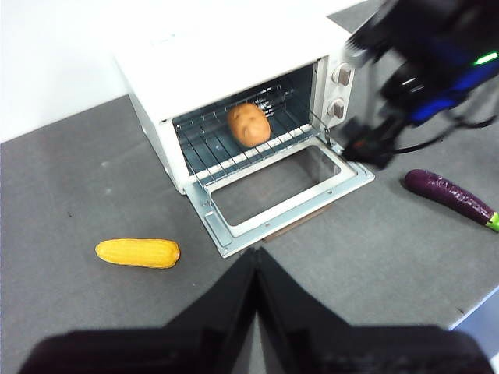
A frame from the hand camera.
Wider than 3 centimetres? I mean the ridged yellow-orange vegetable. Yes or no? -> yes
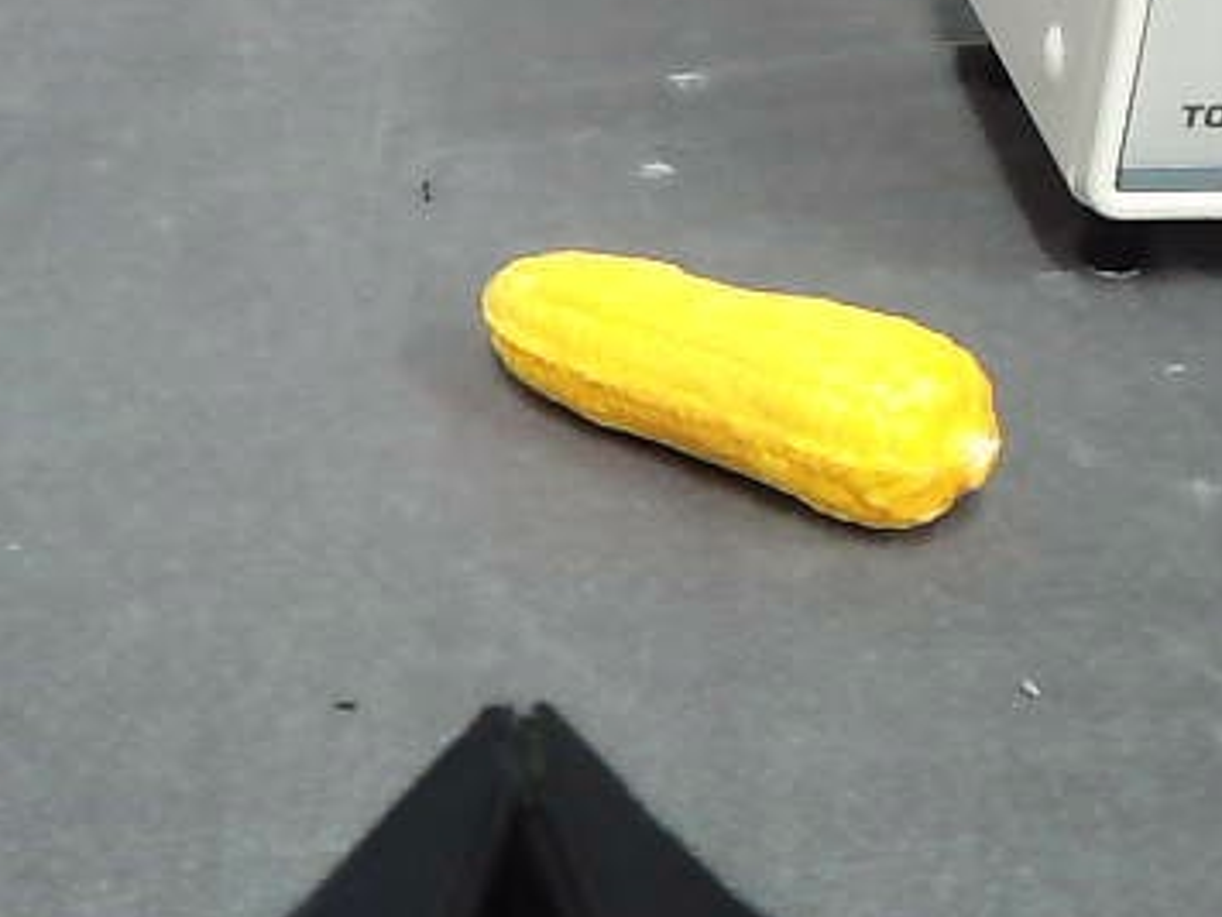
Wider than 8 centimetres? I mean the yellow vegetable. Yes or no? -> no
